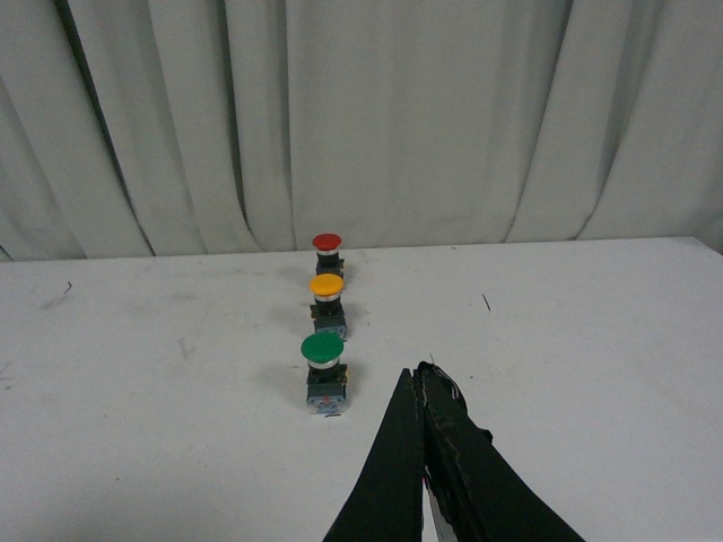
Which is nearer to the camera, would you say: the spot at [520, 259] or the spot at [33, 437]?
the spot at [33, 437]
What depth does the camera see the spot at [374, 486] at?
2.6 inches
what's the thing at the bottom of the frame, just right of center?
It's the black gripper, pointing away from the camera.
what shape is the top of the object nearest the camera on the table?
round, like a mushroom head
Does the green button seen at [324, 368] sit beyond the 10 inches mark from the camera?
yep
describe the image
Three push buttons with red, yellow and green tops stand in a row on a scuffed white table in front of a pale grey curtain, with a black gripper reaching in from the bottom.
